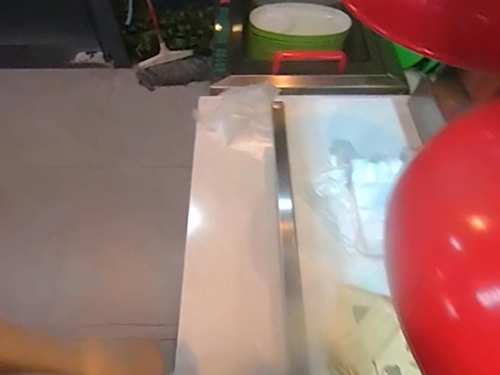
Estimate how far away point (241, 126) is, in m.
0.910
